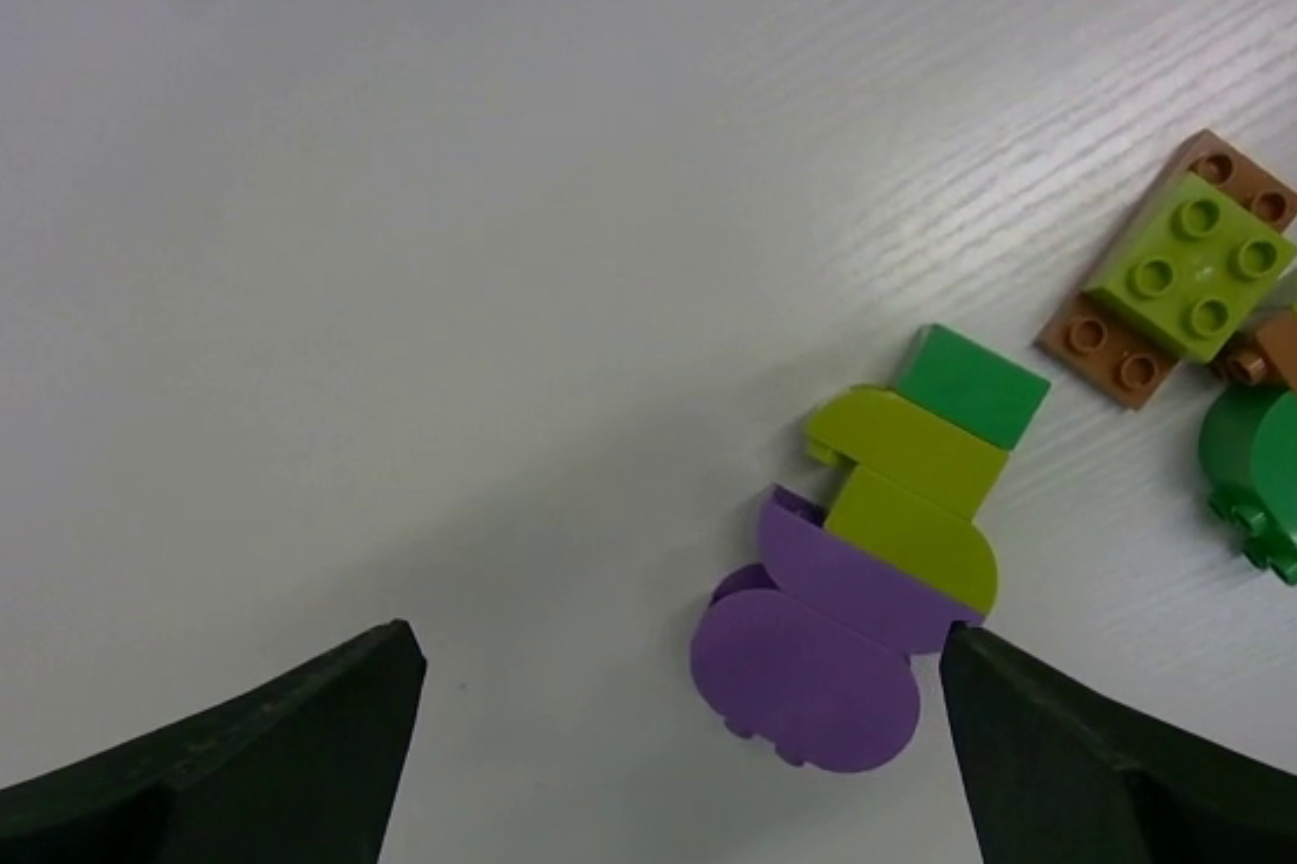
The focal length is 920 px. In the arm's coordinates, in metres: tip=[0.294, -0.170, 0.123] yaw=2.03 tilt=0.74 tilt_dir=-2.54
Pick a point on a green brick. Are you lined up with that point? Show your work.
Green brick: pixel (1284, 490)
Where the gripper would land if lowered straight down: (746, 533)
Error right in the image ≈ 0.131 m
Error up in the image ≈ 0.015 m
Image right, in the arm's axes = (cos(yaw), sin(yaw)) = (cos(2.03), sin(2.03)) = (-0.443, 0.896)
Image up, in the arm's axes = (-sin(yaw), cos(yaw)) = (-0.896, -0.443)
Move = error right × image right + error up × image up = 0.131 × (-0.443, 0.896) + 0.015 × (-0.896, -0.443) = (-0.071, 0.111) m
Goal = tip + move = (0.294, -0.170) + (-0.071, 0.111) = (0.223, -0.059) m
Length of the move = √((-0.071)² + 0.111²) = 0.132 m
Lined up (within 0.02 m)? 0.132 ≥ 0.02, so no
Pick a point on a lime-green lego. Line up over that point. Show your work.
Lime-green lego: pixel (1195, 263)
Where the gripper would land if lowered straight down: (746, 533)
Error right in the image ≈ 0.108 m
Error up in the image ≈ 0.068 m
Image right, in the arm's axes = (cos(yaw), sin(yaw)) = (cos(2.03), sin(2.03)) = (-0.443, 0.896)
Image up, in the arm's axes = (-sin(yaw), cos(yaw)) = (-0.896, -0.443)
Move = error right × image right + error up × image up = 0.108 × (-0.443, 0.896) + 0.068 × (-0.896, -0.443) = (-0.109, 0.067) m
Goal = tip + move = (0.294, -0.170) + (-0.109, 0.067) = (0.185, -0.103) m
Length of the move = √((-0.109)² + 0.067²) = 0.128 m
Already lined up (within 0.02 m)? 0.128 ≥ 0.02, so no
